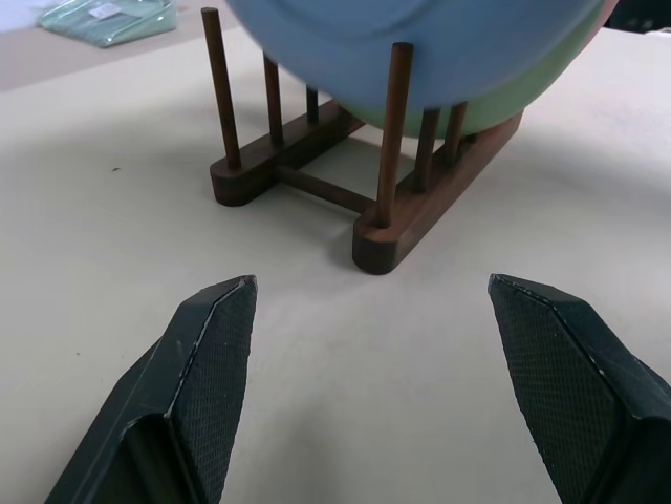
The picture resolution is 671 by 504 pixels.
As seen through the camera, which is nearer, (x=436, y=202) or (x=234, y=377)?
(x=234, y=377)

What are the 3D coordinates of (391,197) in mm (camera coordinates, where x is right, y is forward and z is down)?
(24, 183, -25)

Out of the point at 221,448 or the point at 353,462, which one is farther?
the point at 353,462

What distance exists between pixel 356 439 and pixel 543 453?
0.218 ft

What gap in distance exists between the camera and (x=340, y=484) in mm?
121

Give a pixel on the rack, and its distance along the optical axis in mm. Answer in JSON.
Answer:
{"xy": [420, 215], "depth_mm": 200}

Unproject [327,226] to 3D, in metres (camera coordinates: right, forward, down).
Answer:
(-0.005, 0.221, -0.015)

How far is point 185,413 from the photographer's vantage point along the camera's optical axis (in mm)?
61

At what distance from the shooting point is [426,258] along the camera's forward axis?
0.672 feet

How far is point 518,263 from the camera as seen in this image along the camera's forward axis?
204mm

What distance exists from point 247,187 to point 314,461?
152 mm

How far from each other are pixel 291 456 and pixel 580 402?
0.294ft

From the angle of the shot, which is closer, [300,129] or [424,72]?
[424,72]

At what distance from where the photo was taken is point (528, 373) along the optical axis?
0.08m

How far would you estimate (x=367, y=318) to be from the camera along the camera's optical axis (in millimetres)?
173

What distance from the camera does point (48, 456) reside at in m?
0.13

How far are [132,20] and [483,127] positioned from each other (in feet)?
1.49

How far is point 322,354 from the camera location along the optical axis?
0.519ft
